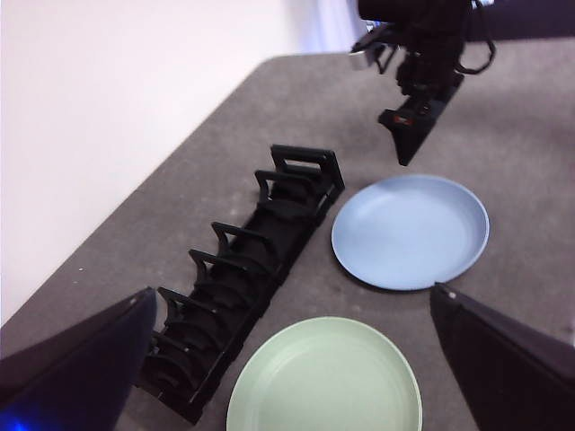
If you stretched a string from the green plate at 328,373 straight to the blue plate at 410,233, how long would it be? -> 8.6 in
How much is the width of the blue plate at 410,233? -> 7.8 in
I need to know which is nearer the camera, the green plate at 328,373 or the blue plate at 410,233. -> the green plate
